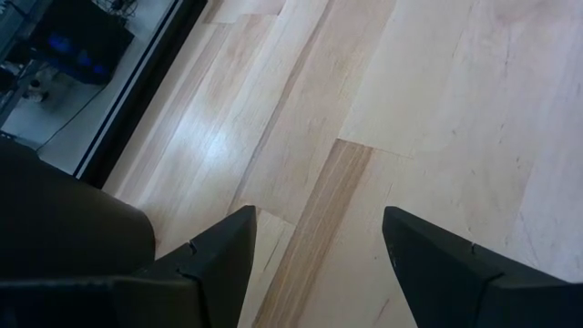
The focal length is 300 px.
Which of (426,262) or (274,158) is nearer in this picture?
(426,262)

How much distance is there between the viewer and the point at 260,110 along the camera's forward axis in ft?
0.651

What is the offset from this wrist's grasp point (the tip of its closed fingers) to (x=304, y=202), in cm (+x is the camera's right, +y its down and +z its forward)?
(-0.4, 0.0, 5.0)

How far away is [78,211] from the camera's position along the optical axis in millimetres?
158

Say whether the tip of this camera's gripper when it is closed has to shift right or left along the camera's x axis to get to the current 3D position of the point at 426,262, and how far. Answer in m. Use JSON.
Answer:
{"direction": "right", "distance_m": 0.025}

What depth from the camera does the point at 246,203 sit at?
177mm

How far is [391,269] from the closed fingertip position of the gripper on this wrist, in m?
0.046

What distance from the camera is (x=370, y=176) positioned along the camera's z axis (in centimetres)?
14.9

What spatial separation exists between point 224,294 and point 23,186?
0.130m

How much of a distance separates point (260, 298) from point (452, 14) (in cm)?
18.4

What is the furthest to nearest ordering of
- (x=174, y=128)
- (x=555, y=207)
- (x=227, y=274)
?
(x=174, y=128), (x=555, y=207), (x=227, y=274)

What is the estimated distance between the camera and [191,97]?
0.238 metres

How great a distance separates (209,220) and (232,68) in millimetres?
117

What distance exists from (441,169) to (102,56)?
8.732ft

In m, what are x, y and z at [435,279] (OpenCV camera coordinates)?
(0.036, 0.028, 0.074)

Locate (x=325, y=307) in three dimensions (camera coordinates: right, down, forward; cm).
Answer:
(1.5, 6.5, 13.6)

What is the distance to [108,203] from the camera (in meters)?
0.184

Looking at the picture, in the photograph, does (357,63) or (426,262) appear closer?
(426,262)

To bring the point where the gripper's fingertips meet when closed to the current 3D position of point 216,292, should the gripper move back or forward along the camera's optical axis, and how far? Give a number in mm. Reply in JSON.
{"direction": "back", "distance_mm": 42}

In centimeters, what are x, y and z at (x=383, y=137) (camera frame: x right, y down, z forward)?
(4.7, -1.5, 15.3)

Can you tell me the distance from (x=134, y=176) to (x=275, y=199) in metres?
0.137

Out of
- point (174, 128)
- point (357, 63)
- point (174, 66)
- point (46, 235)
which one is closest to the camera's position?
point (46, 235)

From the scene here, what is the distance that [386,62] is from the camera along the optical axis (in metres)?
0.168

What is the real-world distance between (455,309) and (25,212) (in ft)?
0.566

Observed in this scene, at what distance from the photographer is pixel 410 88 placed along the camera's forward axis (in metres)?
0.155

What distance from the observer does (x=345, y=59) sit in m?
0.181

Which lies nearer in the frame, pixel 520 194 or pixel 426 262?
pixel 426 262
